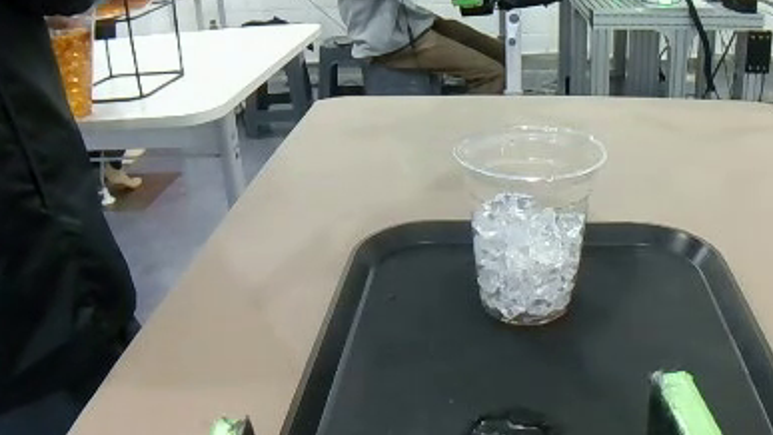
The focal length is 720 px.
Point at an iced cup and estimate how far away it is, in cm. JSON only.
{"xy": [542, 244], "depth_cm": 40.8}
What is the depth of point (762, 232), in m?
0.554
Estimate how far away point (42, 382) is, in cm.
45.3
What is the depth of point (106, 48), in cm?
121.9
